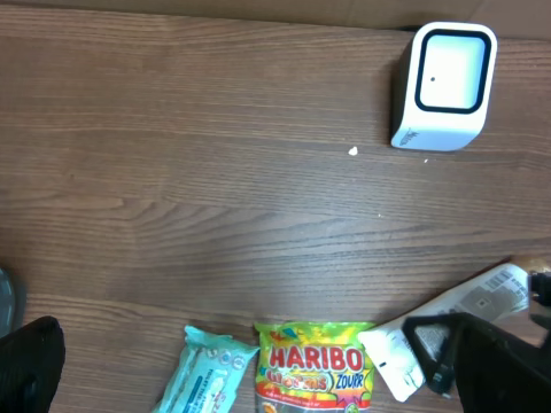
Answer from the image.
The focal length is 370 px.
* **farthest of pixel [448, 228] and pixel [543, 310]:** pixel [448, 228]
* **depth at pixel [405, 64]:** 17 inches
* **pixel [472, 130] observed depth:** 16 inches
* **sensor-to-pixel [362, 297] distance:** 17 inches
